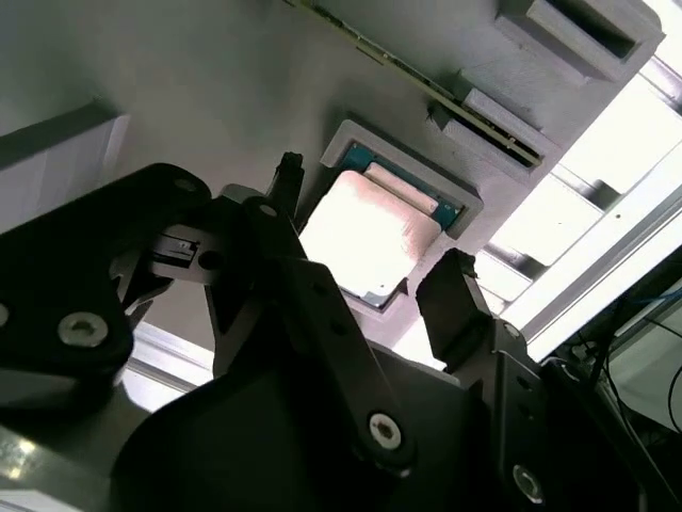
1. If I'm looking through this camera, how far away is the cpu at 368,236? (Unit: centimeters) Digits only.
15.5
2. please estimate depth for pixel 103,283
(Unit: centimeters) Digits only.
7.0
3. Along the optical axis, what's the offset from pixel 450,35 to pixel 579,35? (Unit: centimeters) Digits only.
-2.3
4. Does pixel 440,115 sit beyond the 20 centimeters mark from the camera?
No
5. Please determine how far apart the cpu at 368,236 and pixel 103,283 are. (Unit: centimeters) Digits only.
9.9
